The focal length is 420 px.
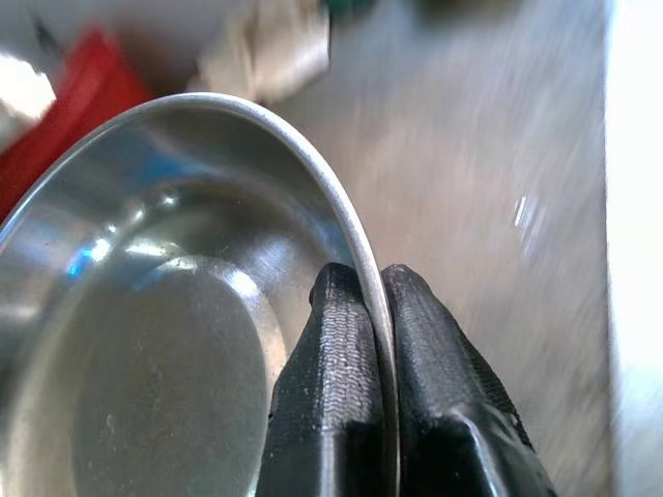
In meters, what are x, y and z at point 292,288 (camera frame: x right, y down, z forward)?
(-0.013, 0.015, 0.132)

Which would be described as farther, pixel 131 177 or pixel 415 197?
pixel 415 197

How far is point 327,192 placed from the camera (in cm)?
8.8

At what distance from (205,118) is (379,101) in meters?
0.14

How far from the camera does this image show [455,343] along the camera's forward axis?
6.7 centimetres

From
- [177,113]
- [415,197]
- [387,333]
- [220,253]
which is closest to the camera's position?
[387,333]

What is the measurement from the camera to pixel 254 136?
12.0 centimetres

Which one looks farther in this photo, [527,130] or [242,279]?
[527,130]

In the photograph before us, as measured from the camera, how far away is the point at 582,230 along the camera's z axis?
134 millimetres

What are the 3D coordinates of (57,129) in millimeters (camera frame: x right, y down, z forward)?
(-264, -107, 395)

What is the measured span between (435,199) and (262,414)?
111 millimetres

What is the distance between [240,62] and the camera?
0.42 m

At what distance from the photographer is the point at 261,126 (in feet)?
0.35

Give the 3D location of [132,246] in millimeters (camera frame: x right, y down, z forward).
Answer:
(-85, 2, 176)

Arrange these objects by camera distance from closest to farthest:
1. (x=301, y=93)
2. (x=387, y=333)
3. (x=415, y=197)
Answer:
1. (x=387, y=333)
2. (x=415, y=197)
3. (x=301, y=93)

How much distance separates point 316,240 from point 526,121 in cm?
10.7

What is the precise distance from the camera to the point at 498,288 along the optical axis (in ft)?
0.47

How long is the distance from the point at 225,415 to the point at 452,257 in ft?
0.32

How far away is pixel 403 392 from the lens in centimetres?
6.5

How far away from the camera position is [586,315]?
121 mm

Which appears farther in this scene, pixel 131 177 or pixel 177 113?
pixel 131 177

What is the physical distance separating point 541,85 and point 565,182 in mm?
55

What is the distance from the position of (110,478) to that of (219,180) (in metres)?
0.11
